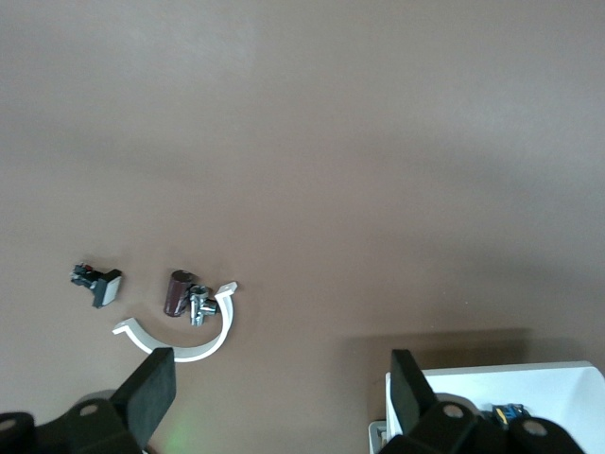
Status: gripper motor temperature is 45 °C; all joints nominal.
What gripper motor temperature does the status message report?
The reported gripper motor temperature is 45 °C.
I need the actual distance from the spot seen at x=99, y=284 to the spot seen at x=506, y=412, not the on-screen one. Measure in cm. Use a full sentence.
Measured in 3D, the distance from the spot seen at x=99, y=284 to the spot seen at x=506, y=412 is 63.0 cm.
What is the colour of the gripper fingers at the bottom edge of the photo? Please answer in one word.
Black
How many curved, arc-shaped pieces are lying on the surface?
One curved piece
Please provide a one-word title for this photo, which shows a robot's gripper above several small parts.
Gripping
